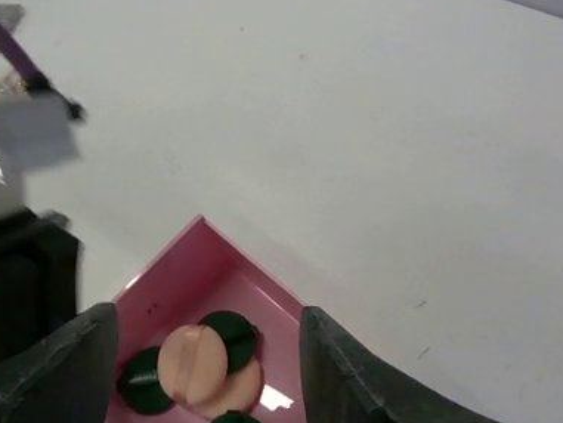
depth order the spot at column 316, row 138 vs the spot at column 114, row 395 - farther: the spot at column 316, row 138
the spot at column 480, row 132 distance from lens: 50.5cm
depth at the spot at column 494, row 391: 39.9cm
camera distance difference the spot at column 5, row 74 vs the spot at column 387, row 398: 57.5cm
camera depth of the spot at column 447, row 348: 41.9cm
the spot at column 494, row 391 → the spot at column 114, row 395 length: 27.4cm
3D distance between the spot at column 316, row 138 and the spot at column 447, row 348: 21.6cm
